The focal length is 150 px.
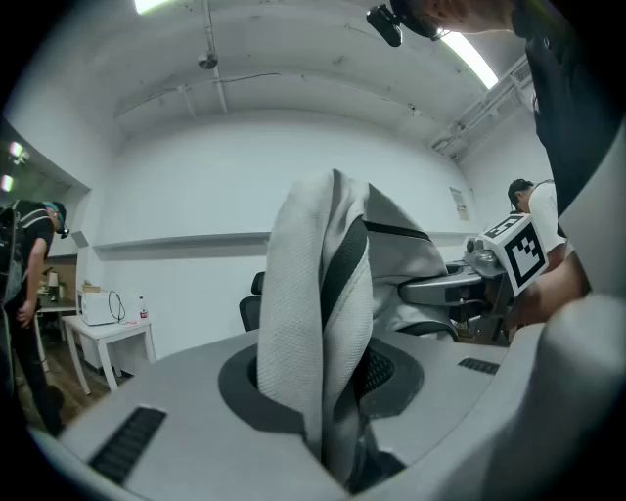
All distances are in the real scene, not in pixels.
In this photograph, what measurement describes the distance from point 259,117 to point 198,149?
75.9 centimetres

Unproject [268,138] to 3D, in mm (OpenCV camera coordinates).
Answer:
(-454, -1127, 1252)

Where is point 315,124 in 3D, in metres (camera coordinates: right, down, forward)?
(0.024, -1.458, 1.417)

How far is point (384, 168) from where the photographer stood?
1.48 m

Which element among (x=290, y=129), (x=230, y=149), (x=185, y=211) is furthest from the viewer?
(x=290, y=129)

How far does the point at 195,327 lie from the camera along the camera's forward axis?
0.93m

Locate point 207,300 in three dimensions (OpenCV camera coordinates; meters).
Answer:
(-0.842, 0.409, 0.999)

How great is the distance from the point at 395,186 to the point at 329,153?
813mm

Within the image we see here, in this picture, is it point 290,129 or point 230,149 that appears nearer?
point 230,149

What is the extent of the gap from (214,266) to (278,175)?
0.94m

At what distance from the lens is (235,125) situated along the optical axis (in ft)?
3.96

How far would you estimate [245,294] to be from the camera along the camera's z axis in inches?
42.18

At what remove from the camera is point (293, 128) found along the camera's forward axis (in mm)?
1342

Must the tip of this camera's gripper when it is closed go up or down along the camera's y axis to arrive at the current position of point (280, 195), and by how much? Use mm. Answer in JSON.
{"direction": "up", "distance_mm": 502}

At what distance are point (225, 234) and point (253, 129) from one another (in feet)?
3.86

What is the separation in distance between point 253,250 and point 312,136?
1.33 meters

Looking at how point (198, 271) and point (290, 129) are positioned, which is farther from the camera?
point (290, 129)

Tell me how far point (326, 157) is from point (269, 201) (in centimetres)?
75.8

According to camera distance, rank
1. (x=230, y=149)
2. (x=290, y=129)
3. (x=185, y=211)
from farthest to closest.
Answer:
(x=290, y=129) → (x=230, y=149) → (x=185, y=211)

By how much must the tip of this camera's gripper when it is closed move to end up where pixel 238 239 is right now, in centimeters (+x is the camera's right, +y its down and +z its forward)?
(-63.4, -14.1, 103.9)

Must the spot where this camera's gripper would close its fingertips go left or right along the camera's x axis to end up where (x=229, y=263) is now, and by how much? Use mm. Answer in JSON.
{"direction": "left", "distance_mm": 687}

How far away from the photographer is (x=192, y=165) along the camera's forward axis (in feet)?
3.42

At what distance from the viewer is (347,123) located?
153.8 cm

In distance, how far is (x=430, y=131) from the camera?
1.57 m

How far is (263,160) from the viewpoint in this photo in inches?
46.88

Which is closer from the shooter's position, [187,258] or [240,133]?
[187,258]

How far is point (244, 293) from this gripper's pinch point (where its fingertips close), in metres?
1.14
